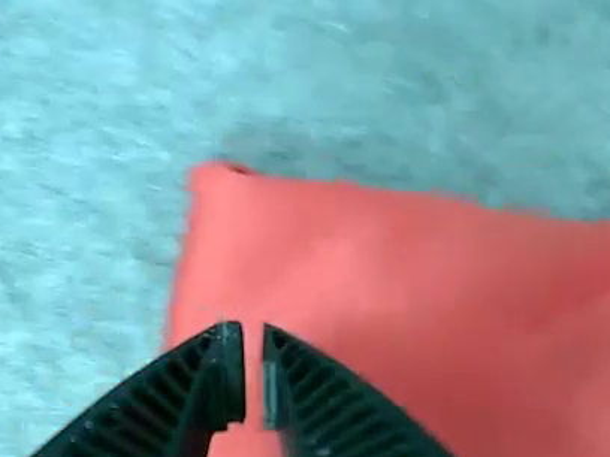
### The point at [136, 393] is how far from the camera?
The point at [136, 393] sits about 10.6 centimetres away.

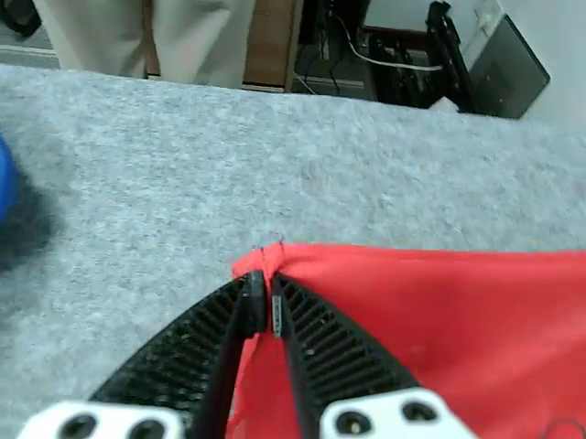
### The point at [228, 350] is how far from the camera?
The point at [228, 350] sits about 9.9 centimetres away.

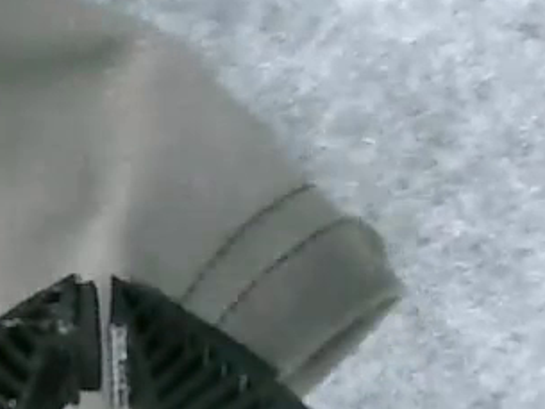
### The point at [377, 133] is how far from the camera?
The point at [377, 133] sits about 15.4 centimetres away.

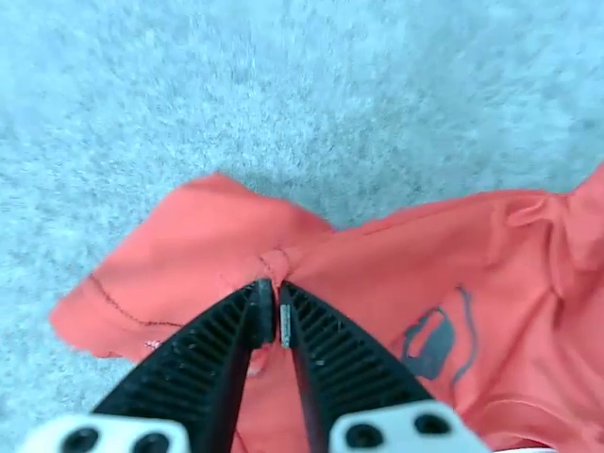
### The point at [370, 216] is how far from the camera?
The point at [370, 216] sits about 24.0 centimetres away.

